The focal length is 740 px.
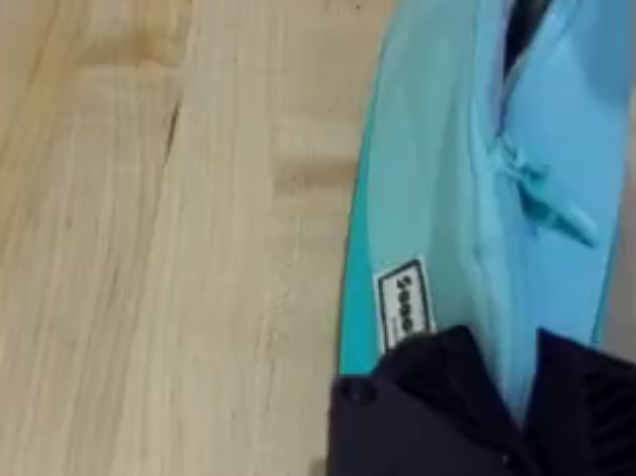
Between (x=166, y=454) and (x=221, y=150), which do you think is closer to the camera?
(x=166, y=454)

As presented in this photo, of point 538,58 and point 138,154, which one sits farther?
point 138,154

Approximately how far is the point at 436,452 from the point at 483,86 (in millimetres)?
106

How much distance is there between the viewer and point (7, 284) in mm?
281

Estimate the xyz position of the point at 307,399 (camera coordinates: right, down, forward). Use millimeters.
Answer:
(-4, 57, 258)

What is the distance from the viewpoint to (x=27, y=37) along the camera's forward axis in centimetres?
34.1

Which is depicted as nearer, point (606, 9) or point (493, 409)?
point (493, 409)

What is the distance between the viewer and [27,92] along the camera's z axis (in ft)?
1.070

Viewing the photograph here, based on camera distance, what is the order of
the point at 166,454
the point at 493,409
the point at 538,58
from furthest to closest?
1. the point at 166,454
2. the point at 538,58
3. the point at 493,409

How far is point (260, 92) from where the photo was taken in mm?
324

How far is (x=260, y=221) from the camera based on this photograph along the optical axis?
29.3 centimetres

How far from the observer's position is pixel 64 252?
288mm

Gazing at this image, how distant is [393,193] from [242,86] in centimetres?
13.2

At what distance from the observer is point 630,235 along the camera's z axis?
288 mm

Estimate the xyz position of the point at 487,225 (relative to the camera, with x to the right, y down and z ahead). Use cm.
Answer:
(4.3, -0.3, 18.9)

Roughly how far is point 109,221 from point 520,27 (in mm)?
168

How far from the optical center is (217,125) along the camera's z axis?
1.037ft

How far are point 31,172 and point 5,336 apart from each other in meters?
0.072

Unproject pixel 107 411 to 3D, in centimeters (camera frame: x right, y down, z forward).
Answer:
(-7.4, 6.1, 25.6)

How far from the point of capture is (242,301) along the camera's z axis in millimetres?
276

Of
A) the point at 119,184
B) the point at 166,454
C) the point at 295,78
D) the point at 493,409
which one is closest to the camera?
the point at 493,409

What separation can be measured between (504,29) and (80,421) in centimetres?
18.6

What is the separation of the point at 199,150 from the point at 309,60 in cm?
6.5
